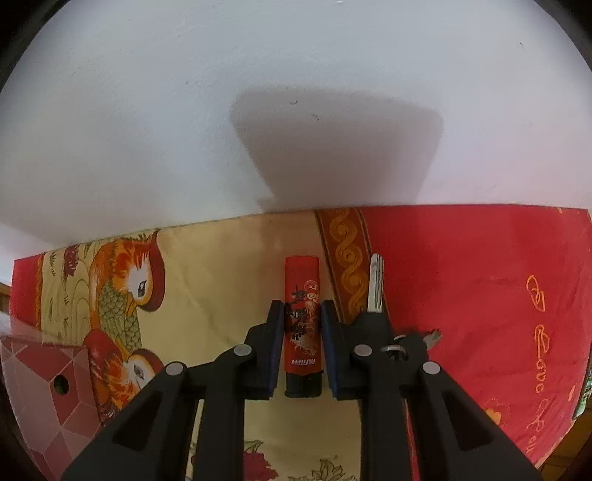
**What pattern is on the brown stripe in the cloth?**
A golden twisted, rope-like pattern

**How far away does the patterned cloth at column 221, row 266 sit from the point where this was shot? (Unit: centimetres) Roughly is fine. Leave out the unit.**
13

**I want to know how far the key at column 376, row 292 is from pixel column 293, row 358. (Unit: centimetres) Roughly is fine. Leave out the unit.**
6

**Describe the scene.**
Black gripper fingers are on either side of a red lighter lying on a colourful cloth with red and cream areas and bird pictures. Some keys lie to the right, and a pink and red faceted-patterned object is at the lower left. A plain pale surface fills the top of the view.

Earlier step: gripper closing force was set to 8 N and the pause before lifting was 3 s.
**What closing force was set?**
8 N

